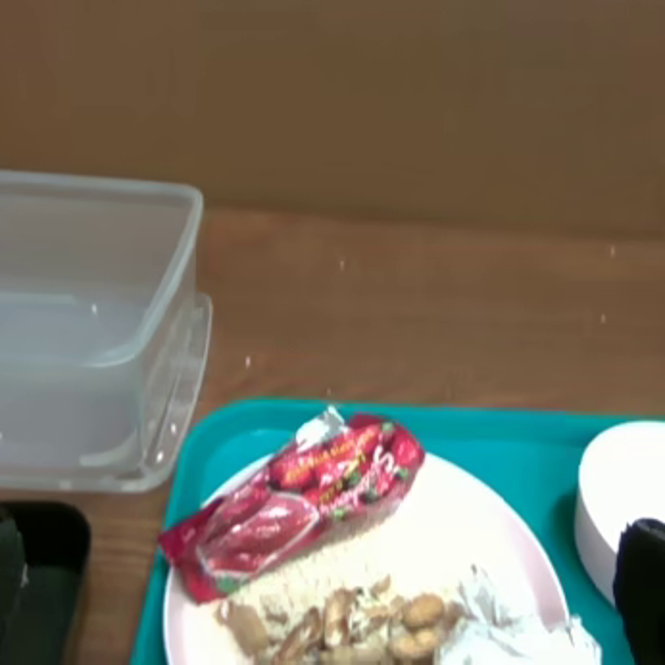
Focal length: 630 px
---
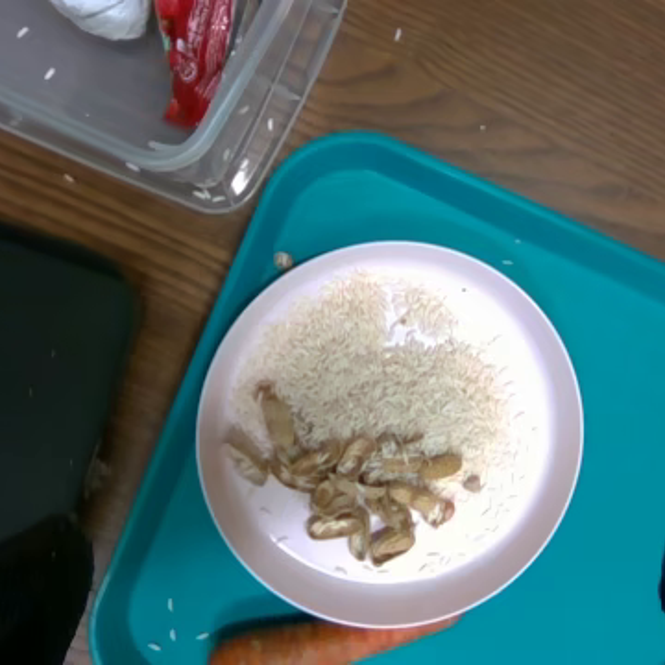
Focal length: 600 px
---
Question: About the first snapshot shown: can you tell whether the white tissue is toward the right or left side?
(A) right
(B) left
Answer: (A) right

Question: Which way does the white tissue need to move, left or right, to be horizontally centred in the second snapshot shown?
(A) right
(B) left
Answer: (A) right

